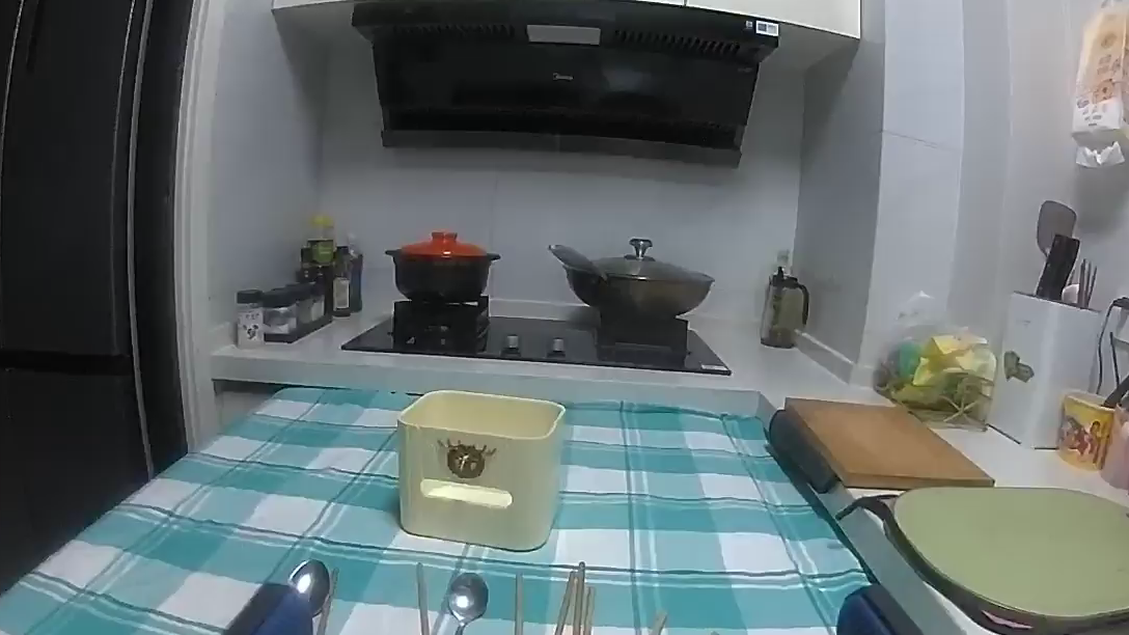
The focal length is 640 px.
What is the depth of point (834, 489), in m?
0.715
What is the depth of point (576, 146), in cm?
151.3
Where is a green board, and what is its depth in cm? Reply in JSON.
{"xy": [1040, 558], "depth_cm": 48.7}
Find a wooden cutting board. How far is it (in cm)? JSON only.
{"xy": [873, 446], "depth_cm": 76.2}
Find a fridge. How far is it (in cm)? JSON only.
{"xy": [31, 361], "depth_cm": 103.4}
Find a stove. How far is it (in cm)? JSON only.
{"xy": [417, 329], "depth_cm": 129.4}
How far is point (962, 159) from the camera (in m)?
1.027
